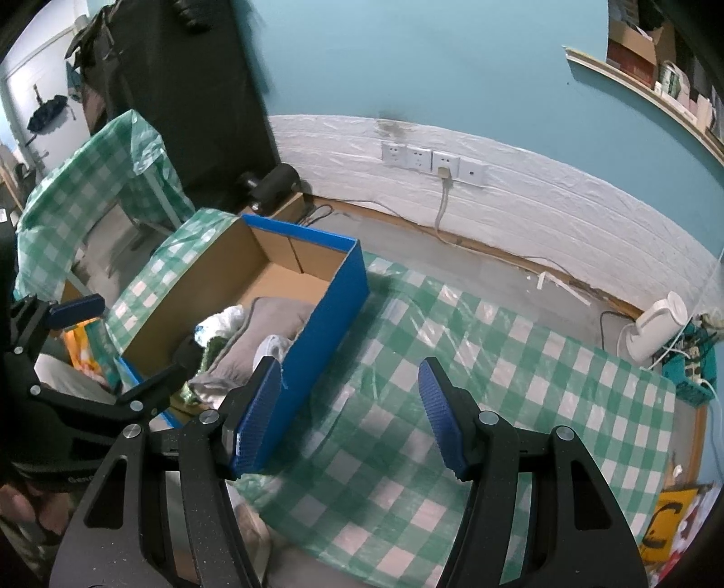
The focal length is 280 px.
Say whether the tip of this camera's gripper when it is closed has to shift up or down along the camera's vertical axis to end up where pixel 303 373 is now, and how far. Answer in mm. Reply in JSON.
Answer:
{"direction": "down", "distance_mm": 55}

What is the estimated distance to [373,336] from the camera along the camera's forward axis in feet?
1.222

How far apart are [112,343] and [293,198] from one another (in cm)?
86.1

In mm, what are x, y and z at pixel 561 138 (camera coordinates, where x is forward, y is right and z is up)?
(483, 544, 400)

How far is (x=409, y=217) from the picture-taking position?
1.015m

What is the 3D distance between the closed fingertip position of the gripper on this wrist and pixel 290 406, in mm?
217

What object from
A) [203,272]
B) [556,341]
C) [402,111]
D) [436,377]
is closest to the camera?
[436,377]

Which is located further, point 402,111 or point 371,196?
point 371,196

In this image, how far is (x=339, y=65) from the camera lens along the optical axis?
0.648m

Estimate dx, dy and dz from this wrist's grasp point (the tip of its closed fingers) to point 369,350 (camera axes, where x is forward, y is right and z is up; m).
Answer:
(0.229, 0.023, -0.038)

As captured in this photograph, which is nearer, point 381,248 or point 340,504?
point 340,504

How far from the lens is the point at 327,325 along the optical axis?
33.0 cm

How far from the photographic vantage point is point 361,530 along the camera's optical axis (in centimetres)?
23.5

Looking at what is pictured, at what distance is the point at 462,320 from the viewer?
37.4 cm

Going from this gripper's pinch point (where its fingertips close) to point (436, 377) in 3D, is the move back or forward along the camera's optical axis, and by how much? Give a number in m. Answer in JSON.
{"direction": "back", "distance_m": 0.028}

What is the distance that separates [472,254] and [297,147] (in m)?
0.797

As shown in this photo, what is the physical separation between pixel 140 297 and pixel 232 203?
615 millimetres

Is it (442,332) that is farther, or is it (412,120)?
(412,120)

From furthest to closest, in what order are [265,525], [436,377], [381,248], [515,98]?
[381,248] > [515,98] > [265,525] > [436,377]

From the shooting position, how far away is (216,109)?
2.416 feet

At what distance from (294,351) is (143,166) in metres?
0.586

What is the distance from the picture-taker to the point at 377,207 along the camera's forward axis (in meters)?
1.064

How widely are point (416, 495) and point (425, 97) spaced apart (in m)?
0.876

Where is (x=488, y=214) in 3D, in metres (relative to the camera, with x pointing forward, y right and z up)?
(0.807, 0.451, 0.258)

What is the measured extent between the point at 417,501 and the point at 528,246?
0.858 metres

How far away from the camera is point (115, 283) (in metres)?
1.156

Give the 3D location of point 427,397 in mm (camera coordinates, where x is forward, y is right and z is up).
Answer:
(107, 32, -43)
